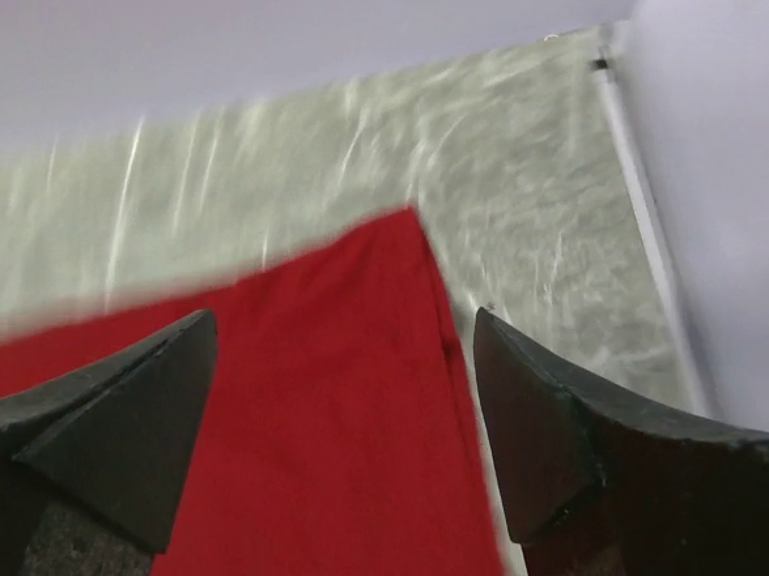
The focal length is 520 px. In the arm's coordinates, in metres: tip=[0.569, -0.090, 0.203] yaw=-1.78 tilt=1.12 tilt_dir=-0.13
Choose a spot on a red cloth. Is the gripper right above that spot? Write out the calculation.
Red cloth: pixel (338, 461)
Where the gripper would land: (398, 356)
Gap right in the picture ≈ -0.037 m
Gap up in the picture ≈ -0.064 m
Picture right, in the arm's axes = (cos(yaw), sin(yaw)) = (cos(-1.78), sin(-1.78)) = (-0.208, -0.978)
Picture up, in the arm's axes = (-sin(yaw), cos(yaw)) = (0.978, -0.208)
Move = gap right × picture right + gap up × picture up = -0.037 × (-0.208, -0.978) + (-0.064) × (0.978, -0.208) = (-0.055, 0.049) m
New position = tip + move = (0.569, -0.090) + (-0.055, 0.049) = (0.514, -0.041) m
Distance to move = √((-0.055)² + 0.049²) = 0.074 m
Lined up (within 0.02 m)? 0.074 ≥ 0.02, so no
